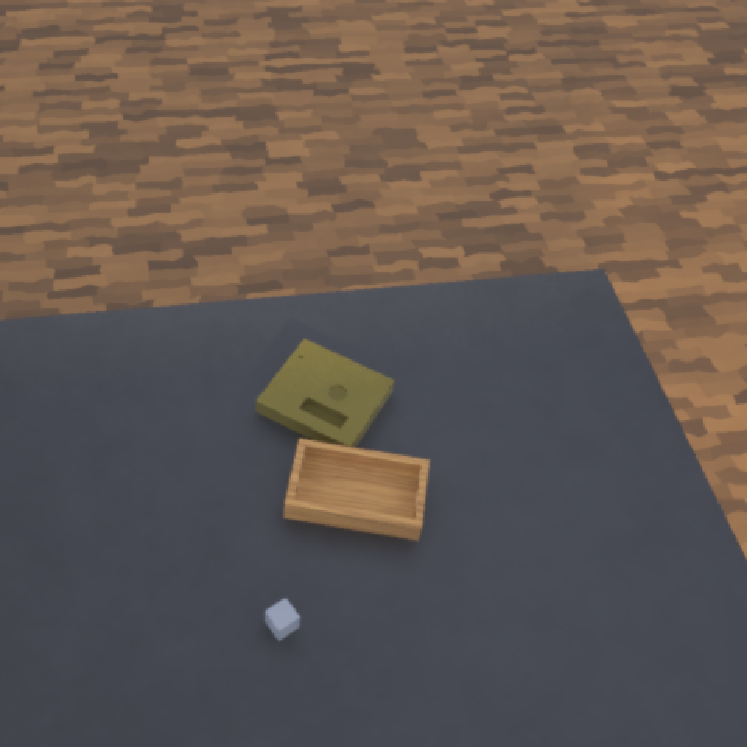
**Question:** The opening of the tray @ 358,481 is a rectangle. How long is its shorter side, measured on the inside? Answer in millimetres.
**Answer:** 61 millimeters

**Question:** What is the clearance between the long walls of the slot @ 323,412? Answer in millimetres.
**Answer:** 18 millimeters

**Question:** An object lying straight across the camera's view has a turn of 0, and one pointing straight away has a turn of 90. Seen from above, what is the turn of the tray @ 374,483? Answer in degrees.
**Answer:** 7°

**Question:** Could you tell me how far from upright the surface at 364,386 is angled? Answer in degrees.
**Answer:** 90°

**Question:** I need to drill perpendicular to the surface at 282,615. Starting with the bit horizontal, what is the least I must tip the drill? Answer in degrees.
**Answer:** 89°

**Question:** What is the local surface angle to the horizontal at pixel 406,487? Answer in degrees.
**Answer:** 1°

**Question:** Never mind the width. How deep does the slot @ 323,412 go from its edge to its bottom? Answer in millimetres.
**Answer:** 12 millimeters

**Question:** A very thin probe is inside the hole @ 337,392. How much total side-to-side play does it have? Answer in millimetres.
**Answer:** 21 millimeters

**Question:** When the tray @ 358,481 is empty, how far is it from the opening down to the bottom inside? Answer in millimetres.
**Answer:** 18 millimeters

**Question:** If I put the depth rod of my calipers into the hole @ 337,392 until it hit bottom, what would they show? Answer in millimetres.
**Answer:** 3 millimeters

